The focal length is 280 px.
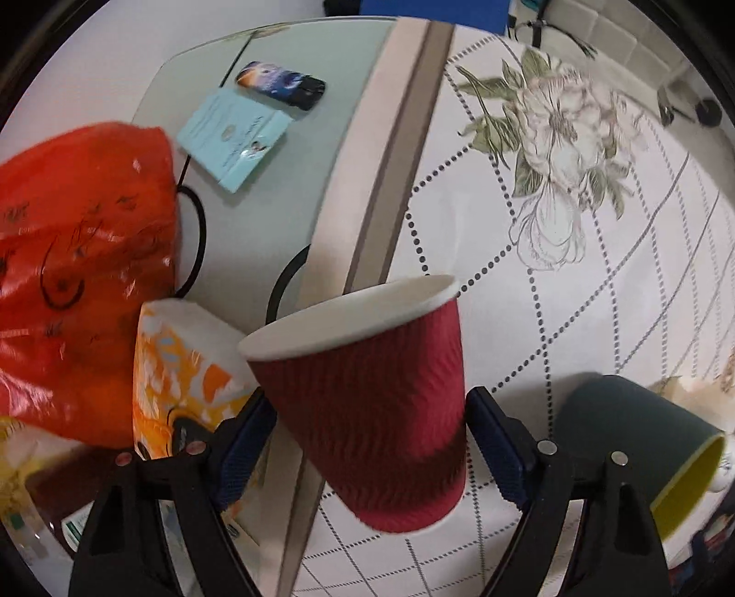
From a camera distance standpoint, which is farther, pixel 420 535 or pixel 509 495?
pixel 420 535

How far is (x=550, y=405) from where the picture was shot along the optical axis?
0.14 metres

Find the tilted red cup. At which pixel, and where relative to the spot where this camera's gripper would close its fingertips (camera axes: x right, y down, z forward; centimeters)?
(368, 404), offset (0.0, -0.9, -5.5)

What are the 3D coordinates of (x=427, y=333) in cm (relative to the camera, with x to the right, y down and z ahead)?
(1.6, 0.6, 7.5)

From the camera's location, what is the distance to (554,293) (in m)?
0.13

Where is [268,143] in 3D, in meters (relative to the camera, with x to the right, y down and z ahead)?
(-0.063, -0.105, 0.146)

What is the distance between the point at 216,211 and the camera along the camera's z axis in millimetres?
163

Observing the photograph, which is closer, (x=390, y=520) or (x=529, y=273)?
(x=390, y=520)

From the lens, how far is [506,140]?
12.6 cm

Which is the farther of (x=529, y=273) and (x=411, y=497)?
(x=529, y=273)

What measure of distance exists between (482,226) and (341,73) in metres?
0.14

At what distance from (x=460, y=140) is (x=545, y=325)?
0.11 meters

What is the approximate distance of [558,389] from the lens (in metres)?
0.14

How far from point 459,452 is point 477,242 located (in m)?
0.10

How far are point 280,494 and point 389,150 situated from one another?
0.797 ft

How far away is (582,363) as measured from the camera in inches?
5.17

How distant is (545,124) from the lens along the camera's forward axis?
119 millimetres

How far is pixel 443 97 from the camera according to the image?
12.8cm
